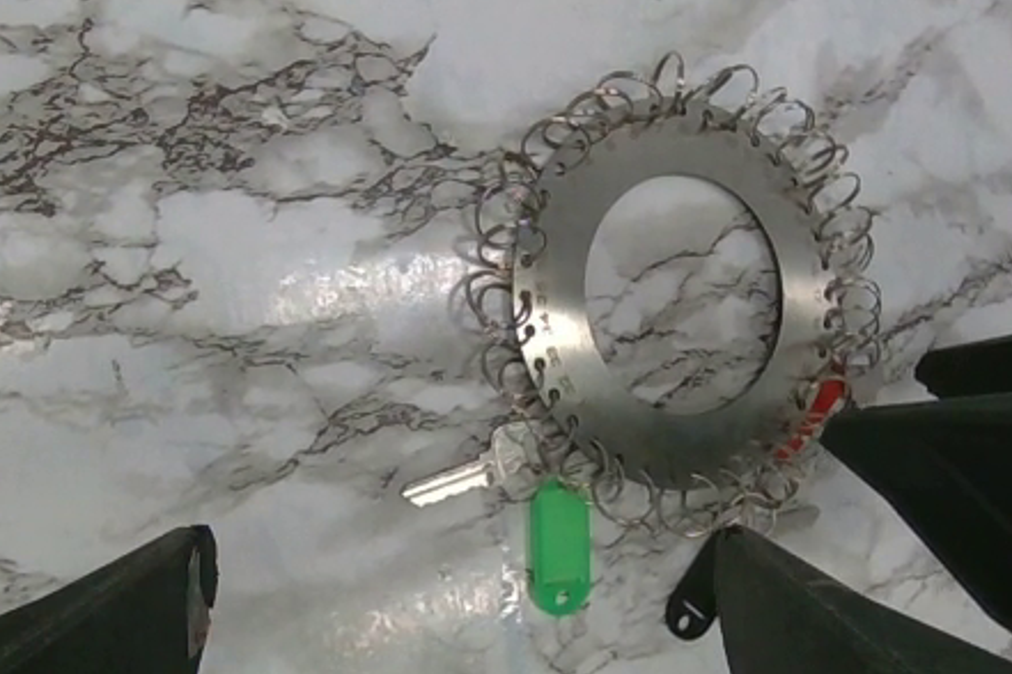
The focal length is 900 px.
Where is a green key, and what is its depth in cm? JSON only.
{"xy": [556, 512], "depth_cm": 30.6}
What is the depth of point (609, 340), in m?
0.315
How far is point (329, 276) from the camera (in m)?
0.272
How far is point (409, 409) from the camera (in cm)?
28.5
